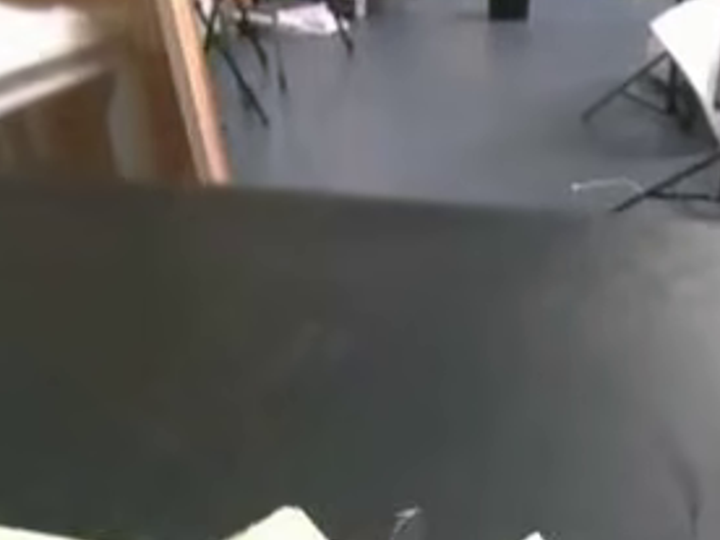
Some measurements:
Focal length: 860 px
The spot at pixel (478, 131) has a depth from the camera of 3.22 m.
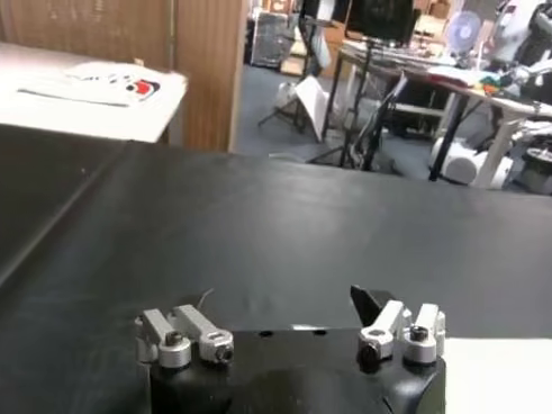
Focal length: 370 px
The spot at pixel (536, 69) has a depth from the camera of 2.33 m.
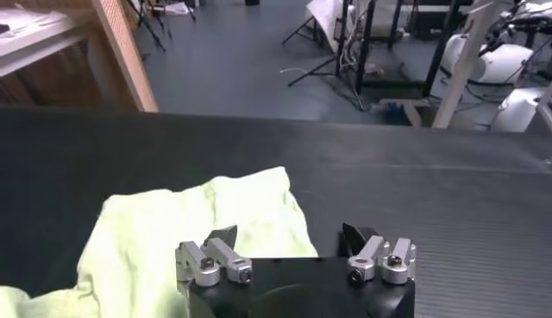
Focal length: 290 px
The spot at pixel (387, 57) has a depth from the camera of 2.63 m.
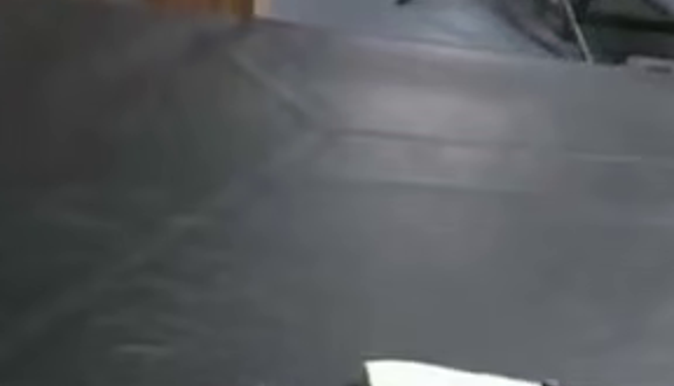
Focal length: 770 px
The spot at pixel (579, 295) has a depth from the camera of 0.28 m.
